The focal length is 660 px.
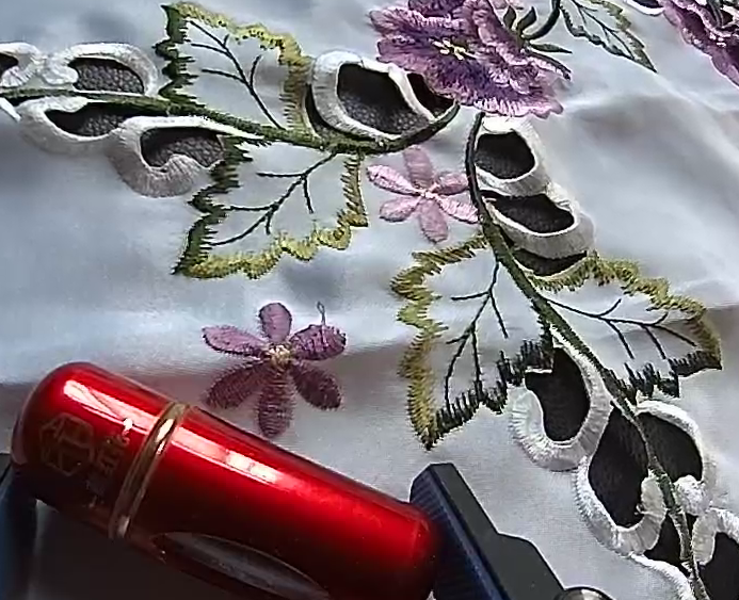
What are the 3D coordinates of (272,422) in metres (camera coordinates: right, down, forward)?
(-0.018, 0.023, 0.122)

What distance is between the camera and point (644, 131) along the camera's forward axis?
0.20 m

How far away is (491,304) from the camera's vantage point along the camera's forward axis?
5.82 inches

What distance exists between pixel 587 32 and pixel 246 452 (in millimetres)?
198

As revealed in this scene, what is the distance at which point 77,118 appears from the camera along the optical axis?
0.470 feet

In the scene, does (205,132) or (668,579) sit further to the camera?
(205,132)

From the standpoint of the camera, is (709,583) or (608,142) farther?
(608,142)

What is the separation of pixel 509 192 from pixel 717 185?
3.43 inches

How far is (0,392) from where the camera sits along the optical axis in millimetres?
109

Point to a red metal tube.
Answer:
(227, 499)

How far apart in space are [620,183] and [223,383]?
128 millimetres

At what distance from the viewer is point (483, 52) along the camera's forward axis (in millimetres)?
194

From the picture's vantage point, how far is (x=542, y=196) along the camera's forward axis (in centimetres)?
16.9

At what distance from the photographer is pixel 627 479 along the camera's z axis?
13.7 centimetres

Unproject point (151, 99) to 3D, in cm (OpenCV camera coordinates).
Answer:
(-5.3, -5.1, 15.2)

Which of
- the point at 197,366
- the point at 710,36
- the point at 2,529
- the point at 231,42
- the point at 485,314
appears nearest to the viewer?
the point at 2,529

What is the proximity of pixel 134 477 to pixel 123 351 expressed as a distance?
36mm

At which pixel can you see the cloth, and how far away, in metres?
(14,296), 0.118 metres

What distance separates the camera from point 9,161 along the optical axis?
0.13 meters
